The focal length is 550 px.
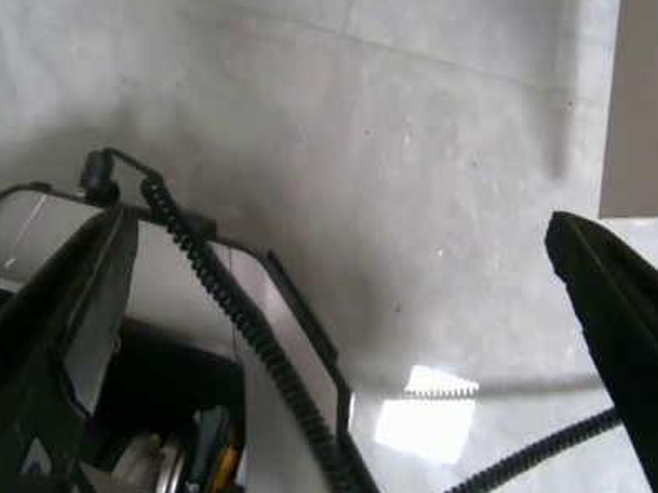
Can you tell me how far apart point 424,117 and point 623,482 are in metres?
0.528

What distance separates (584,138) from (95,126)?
0.622 metres

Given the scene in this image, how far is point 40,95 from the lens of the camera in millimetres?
694

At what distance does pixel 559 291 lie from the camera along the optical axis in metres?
0.697

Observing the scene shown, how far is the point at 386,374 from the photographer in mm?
714

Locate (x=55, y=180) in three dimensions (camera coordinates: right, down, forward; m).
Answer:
(-0.367, -0.089, 0.704)

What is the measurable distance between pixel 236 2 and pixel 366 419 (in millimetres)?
568

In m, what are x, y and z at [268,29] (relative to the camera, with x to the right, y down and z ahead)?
(-0.079, -0.278, 0.681)

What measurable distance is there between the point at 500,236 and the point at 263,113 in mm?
339

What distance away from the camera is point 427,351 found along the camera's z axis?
70.8cm

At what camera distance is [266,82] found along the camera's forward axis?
68.5 centimetres

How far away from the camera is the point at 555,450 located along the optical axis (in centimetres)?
69.0

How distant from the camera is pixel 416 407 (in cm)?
71.6

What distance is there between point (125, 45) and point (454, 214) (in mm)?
477

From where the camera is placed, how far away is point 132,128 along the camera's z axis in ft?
2.276

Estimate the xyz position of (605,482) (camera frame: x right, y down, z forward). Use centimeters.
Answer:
(35.0, 30.0, 70.1)

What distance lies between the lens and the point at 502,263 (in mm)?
690

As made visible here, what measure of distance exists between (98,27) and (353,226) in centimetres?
42.2
